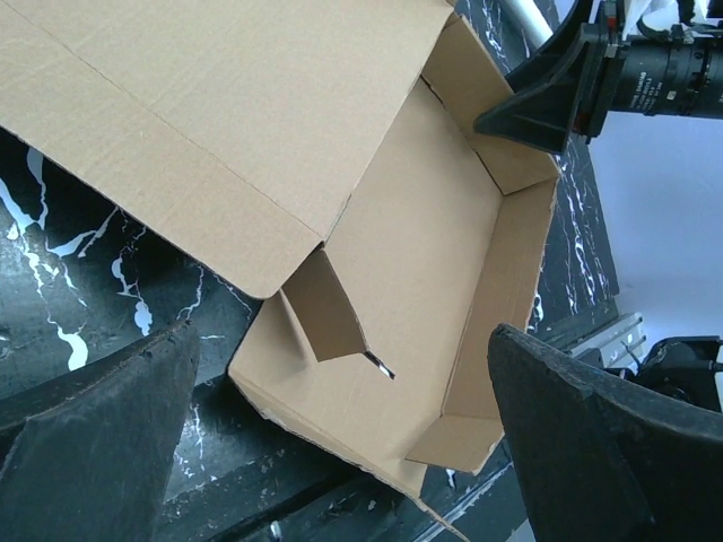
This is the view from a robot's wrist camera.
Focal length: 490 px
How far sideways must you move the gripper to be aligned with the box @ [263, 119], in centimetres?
left by 4.2 centimetres
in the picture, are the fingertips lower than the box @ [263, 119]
yes
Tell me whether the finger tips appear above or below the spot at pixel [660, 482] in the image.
above
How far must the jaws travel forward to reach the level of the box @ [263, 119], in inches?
5.6 inches
